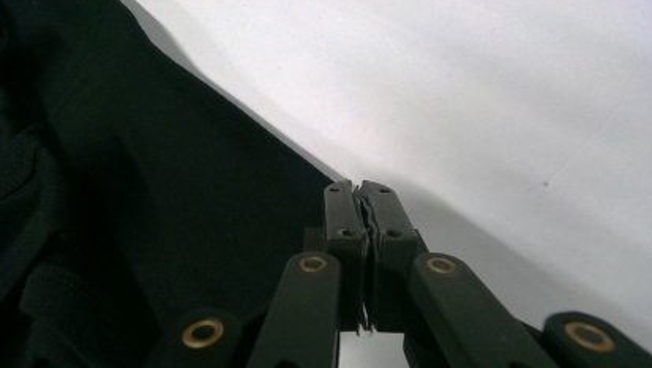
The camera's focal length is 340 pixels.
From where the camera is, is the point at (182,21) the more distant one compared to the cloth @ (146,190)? yes
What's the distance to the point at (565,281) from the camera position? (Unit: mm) 95 mm
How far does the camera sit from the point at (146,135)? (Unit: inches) 6.1 in
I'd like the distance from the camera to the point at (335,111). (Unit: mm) 136 mm
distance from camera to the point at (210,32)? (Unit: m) 0.174 m
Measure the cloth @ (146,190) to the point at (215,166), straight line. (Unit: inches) 1.4 in
